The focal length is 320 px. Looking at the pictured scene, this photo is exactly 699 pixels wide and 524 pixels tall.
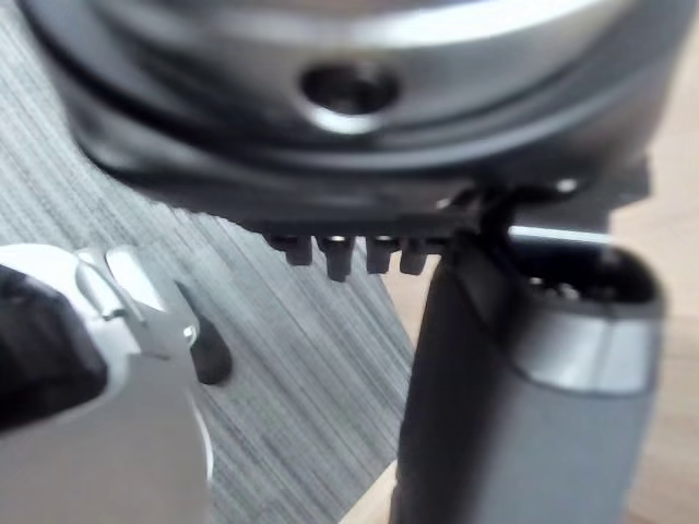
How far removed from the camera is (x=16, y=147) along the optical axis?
44.7 cm

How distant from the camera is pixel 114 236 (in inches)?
19.04

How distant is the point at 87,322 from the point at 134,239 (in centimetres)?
45.3

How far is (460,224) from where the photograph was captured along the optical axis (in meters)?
0.063

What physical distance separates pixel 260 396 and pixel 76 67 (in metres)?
0.561

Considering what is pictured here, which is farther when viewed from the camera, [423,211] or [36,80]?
[36,80]

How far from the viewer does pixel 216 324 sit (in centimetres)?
52.4

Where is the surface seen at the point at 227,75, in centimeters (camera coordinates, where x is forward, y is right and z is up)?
(4.0, -1.7, 2.6)

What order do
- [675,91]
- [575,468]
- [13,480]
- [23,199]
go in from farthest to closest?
[23,199] > [675,91] > [13,480] > [575,468]

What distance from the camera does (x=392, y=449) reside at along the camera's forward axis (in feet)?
2.004

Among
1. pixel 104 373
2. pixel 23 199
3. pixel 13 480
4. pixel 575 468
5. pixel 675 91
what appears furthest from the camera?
pixel 23 199

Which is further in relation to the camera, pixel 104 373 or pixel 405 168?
pixel 104 373

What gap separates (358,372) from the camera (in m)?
0.598

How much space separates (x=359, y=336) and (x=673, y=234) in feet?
1.570

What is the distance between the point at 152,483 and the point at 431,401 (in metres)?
0.124

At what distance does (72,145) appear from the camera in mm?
473

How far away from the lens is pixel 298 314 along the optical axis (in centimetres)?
56.9

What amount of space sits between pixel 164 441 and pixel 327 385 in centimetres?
46.0

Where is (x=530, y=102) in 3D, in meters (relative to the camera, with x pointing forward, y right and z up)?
(0.046, 0.023, 0.026)

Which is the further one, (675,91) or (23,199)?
(23,199)

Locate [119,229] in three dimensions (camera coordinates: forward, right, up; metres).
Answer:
(0.487, -0.370, 0.081)

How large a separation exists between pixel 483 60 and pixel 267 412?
1.914 ft

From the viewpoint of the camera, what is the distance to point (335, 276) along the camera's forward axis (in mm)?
141
